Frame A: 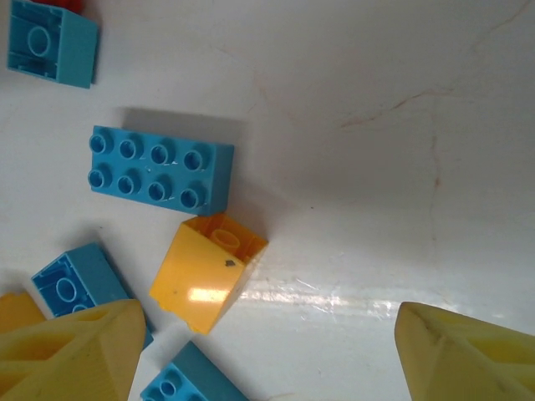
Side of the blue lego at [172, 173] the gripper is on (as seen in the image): right
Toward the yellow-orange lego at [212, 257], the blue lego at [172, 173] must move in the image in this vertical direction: down.
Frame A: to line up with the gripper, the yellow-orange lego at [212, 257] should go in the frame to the right.
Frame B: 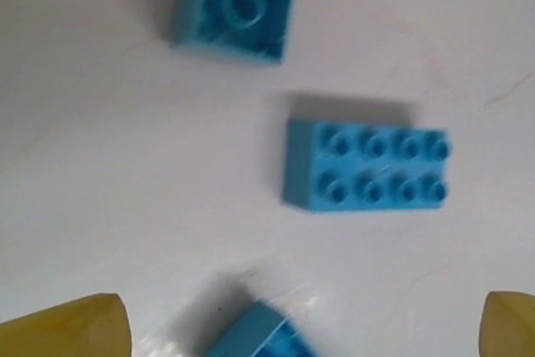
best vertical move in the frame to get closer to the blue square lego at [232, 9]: up
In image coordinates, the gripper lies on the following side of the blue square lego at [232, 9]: right.
